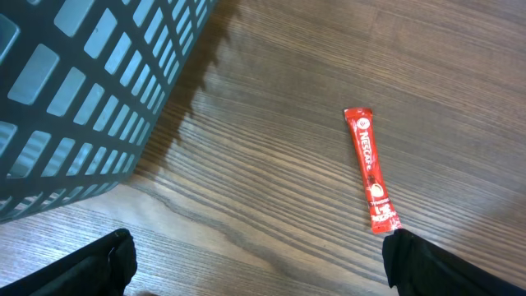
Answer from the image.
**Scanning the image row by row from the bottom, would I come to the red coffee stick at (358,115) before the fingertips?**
no

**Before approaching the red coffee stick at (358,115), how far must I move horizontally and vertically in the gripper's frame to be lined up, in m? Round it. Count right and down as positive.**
0.12, 0.04

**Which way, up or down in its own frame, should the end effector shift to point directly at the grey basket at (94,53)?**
up

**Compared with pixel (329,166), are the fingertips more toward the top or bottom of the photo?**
bottom

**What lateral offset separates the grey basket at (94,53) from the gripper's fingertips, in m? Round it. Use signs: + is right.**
-0.10

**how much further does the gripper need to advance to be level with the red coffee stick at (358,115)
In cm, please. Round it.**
25

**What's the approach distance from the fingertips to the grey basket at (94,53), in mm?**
86

